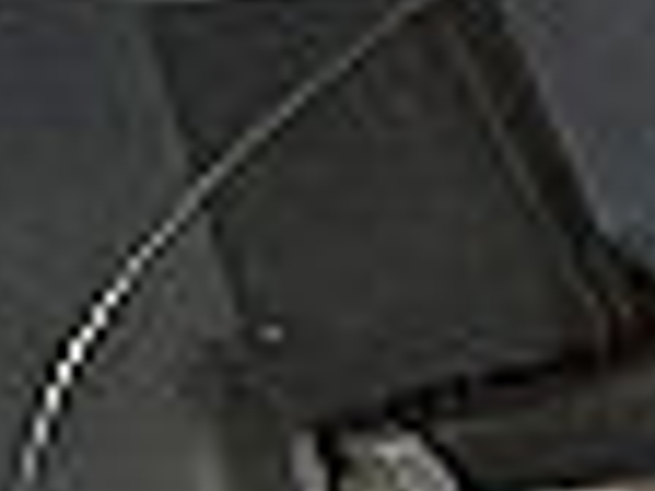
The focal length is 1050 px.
(1) How far from the camera would you say the surface at (567, 52) is, in centimeters? Just the number.
Solution: 56.9
(2) What is the direct line distance between the surface at (309, 192) and the surface at (462, 379), in centimeters? Just the number.
Solution: 11.9
(3) Please tell me the depth of the surface at (462, 379) as seen from the camera. [centimeters] Just the number.
Solution: 50.1
